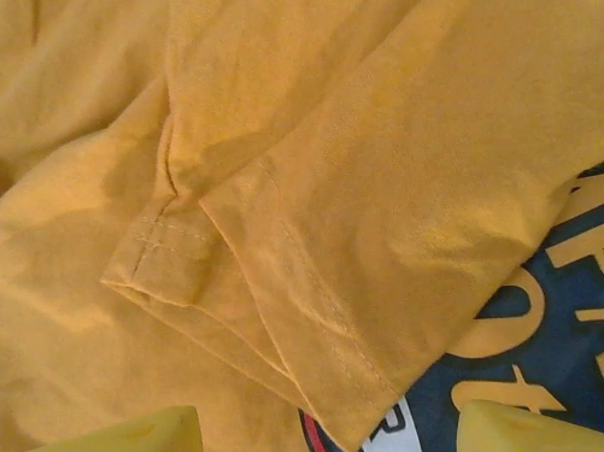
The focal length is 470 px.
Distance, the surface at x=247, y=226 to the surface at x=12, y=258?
8.7 cm

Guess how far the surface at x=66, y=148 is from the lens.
15.5 cm

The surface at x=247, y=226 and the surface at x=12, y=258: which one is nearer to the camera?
The surface at x=247, y=226

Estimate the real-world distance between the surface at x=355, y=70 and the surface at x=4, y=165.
13.4 cm

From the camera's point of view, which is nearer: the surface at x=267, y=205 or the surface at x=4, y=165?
The surface at x=267, y=205

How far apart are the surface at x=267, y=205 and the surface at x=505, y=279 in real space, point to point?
6.7 cm

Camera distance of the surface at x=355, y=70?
13.0 cm

